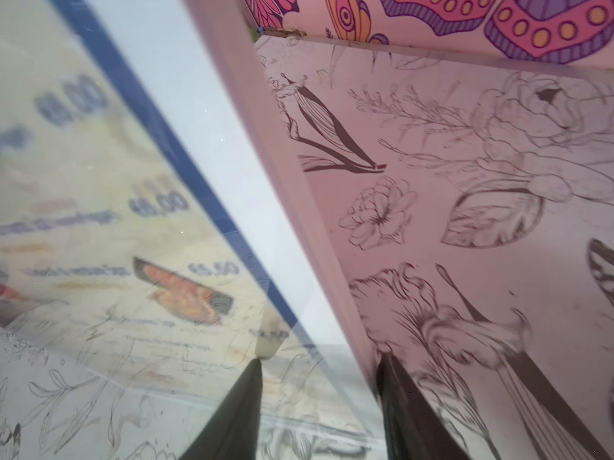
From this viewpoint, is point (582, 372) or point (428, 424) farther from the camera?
point (582, 372)

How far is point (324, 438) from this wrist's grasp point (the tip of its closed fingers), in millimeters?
97

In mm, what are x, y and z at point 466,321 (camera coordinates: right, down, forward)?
(99, 53, 154)

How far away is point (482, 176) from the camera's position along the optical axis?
187 millimetres

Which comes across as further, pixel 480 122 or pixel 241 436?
pixel 480 122

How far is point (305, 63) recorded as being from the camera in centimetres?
34.9

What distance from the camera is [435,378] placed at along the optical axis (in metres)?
0.150

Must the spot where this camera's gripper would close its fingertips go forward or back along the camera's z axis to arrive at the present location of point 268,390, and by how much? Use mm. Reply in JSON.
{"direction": "forward", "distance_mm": 52}

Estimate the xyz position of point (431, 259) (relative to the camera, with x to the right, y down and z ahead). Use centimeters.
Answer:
(8.8, 1.9, 17.8)

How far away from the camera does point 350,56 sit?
0.314 metres

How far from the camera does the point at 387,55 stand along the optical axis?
0.945ft

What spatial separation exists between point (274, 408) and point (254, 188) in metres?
0.168

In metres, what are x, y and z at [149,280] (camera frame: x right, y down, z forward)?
(-0.050, 0.015, 0.086)

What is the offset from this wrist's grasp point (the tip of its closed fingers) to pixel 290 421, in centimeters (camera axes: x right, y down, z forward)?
(-1.7, 6.8, 7.6)

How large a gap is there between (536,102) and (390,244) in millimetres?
158

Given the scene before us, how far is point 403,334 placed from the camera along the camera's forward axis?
0.546 feet

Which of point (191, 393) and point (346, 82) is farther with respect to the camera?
point (346, 82)

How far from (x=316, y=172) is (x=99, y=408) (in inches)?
11.07

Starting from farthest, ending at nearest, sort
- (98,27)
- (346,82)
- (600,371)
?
(346,82) → (600,371) → (98,27)

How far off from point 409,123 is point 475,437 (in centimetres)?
22.2

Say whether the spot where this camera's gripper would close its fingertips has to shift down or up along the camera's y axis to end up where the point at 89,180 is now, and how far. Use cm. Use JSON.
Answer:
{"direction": "up", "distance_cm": 5.9}

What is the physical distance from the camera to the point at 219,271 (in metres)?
0.071

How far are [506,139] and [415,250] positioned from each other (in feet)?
0.361

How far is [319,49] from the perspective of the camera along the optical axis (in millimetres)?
349

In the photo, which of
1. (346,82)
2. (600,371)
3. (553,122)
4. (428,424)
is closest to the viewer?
(428,424)

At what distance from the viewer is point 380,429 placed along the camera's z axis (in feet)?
0.430

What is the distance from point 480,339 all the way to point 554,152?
136 millimetres
